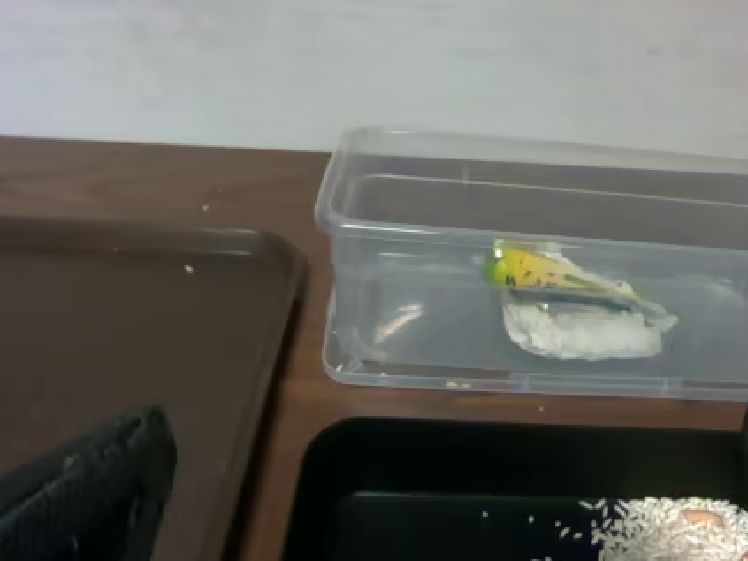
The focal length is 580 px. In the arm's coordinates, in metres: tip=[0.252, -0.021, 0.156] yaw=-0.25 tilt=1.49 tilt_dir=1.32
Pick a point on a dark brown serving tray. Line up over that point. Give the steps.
Dark brown serving tray: at (66, 322)
Where the gripper would land: below the picture
Offset right in the picture ≈ -0.223 m
Offset up in the picture ≈ 0.212 m
Picture right, in the arm's axes = (cos(yaw), sin(yaw)) = (cos(-0.25), sin(-0.25)) = (0.969, -0.247)
Picture up, in the arm's axes = (-sin(yaw), cos(yaw)) = (0.247, 0.969)
Move = offset right × picture right + offset up × picture up = -0.223 × (0.969, -0.247) + 0.212 × (0.247, 0.969) = (-0.164, 0.261) m
New position = tip + move = (0.252, -0.021) + (-0.164, 0.261) = (0.088, 0.240) m
Length of the move = √((-0.164)² + 0.261²) = 0.308 m
Already lined up (within 0.02 m)? 0.308 ≥ 0.02, so no
